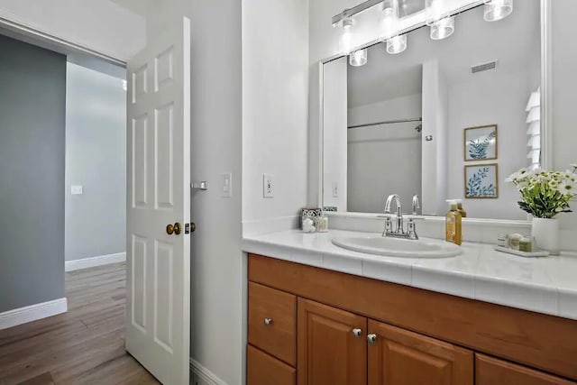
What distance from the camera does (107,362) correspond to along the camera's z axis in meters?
1.82

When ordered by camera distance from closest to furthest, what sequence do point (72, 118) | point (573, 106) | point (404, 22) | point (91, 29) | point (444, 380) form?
point (444, 380), point (573, 106), point (404, 22), point (91, 29), point (72, 118)

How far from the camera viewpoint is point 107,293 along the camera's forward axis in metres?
3.01

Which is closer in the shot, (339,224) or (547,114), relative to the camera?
(547,114)

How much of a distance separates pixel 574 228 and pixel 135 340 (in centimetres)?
238

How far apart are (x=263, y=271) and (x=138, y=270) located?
40.7 inches

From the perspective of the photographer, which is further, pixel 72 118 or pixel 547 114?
pixel 72 118

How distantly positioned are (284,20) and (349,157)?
89cm

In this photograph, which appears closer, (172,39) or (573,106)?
(573,106)

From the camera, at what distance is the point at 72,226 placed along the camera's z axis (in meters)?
3.82

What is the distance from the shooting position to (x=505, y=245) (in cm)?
106

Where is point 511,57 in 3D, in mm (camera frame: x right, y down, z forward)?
(947, -574, 1179)

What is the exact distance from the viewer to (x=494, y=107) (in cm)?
121

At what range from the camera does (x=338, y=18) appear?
1.56 meters

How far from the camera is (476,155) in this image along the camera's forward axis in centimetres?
124

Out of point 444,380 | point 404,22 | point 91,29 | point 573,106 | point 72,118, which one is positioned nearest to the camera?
point 444,380

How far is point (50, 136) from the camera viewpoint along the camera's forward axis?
2479mm

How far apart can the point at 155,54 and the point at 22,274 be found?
87.6 inches

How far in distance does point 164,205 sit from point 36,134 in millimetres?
1794

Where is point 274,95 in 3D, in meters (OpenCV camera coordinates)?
(-0.08, -0.55, 1.56)

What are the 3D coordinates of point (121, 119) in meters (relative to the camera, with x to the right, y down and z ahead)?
(-2.57, -1.12, 4.27)

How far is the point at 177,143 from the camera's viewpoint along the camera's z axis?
147 centimetres

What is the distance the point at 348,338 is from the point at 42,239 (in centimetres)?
281
